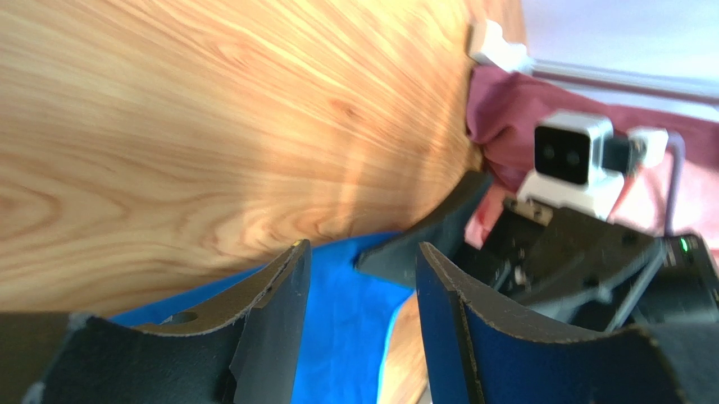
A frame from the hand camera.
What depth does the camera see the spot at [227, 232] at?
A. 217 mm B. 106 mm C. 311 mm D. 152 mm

D

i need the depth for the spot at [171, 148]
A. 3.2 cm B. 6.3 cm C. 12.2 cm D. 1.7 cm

C

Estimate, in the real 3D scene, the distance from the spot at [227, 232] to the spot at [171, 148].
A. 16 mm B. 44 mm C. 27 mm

B

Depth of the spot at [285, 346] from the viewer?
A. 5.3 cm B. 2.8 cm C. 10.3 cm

C

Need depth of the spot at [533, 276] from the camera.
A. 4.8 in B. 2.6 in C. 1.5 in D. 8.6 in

D

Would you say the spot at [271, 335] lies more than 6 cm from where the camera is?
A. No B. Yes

B

